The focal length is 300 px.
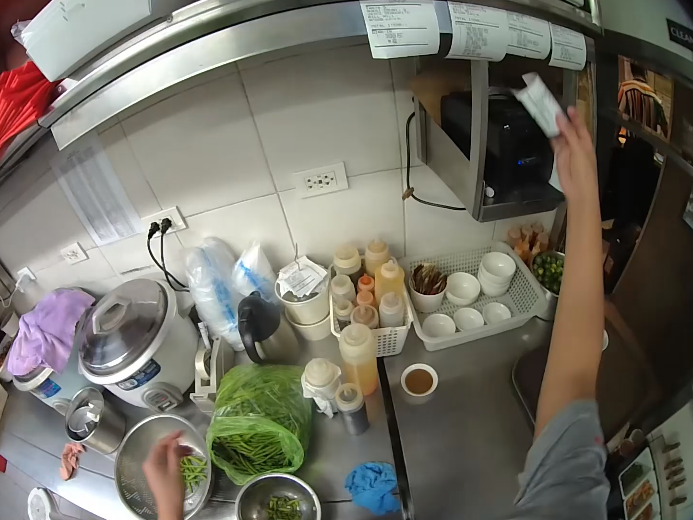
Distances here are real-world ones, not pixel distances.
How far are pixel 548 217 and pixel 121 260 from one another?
61.91 inches

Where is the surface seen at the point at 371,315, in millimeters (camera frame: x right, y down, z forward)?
(56, 121, 641)

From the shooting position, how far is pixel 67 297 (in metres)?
0.58

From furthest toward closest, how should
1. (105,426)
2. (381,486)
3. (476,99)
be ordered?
1. (105,426)
2. (381,486)
3. (476,99)

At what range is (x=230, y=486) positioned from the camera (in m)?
0.51

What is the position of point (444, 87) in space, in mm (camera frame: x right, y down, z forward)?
(190, -316, 459)

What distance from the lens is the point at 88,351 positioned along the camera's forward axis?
52.8cm

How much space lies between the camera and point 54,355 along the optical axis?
1.535ft

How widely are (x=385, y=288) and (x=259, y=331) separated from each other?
30.1cm

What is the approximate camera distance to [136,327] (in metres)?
0.58

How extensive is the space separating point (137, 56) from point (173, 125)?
369mm

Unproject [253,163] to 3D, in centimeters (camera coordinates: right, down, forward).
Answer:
(-20.5, -21.9, 61.9)

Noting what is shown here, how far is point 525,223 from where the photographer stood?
85.3cm

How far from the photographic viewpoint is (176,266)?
749 millimetres

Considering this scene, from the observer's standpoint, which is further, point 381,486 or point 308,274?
point 308,274

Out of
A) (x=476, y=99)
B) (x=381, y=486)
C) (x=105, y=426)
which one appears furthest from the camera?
(x=105, y=426)

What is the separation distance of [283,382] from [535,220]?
927 mm

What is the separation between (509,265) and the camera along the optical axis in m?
0.77

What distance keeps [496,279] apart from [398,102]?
0.55 meters

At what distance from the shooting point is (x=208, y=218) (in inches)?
27.17

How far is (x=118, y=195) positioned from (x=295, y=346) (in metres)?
0.63

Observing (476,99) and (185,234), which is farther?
(185,234)
